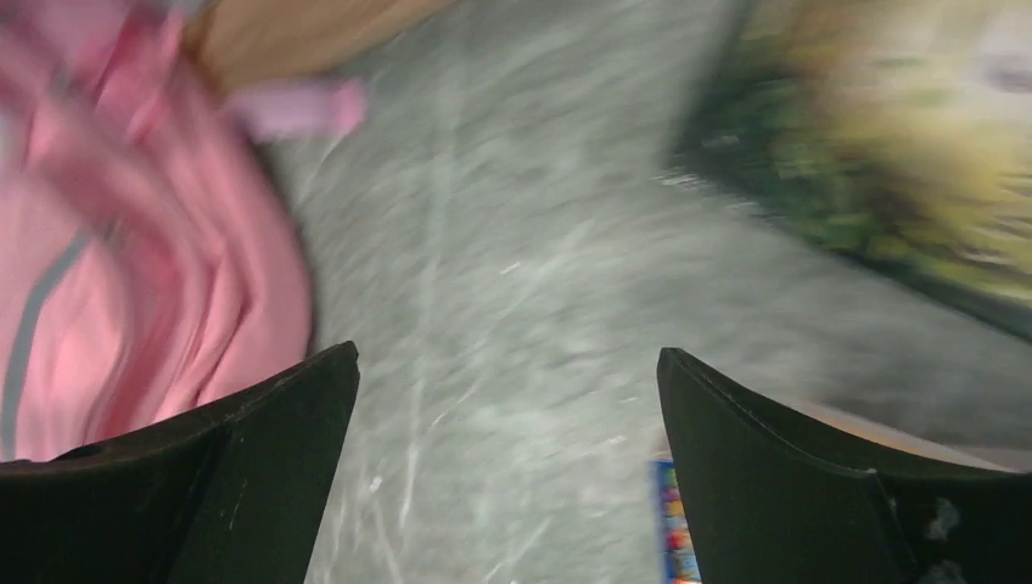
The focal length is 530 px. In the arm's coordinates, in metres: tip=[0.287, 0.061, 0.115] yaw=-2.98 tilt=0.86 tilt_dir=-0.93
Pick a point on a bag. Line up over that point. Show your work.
Bag: pixel (156, 298)
Spot straight below the gripper: (625, 303)
Offset right in the picture ≈ -0.250 m
Offset up in the picture ≈ -0.005 m
Picture right, in the arm's axes = (cos(yaw), sin(yaw)) = (cos(-2.98), sin(-2.98)) = (-0.987, -0.161)
Picture up, in the arm's axes = (-sin(yaw), cos(yaw)) = (0.161, -0.987)
Move = offset right × picture right + offset up × picture up = -0.250 × (-0.987, -0.161) + (-0.005) × (0.161, -0.987) = (0.246, 0.045) m
Goal = tip + move = (0.287, 0.061) + (0.246, 0.045) = (0.533, 0.106) m
Length of the move = √(0.246² + 0.045²) = 0.250 m
Lined up before moving (within 0.02 m)? 0.250 ≥ 0.02, so no
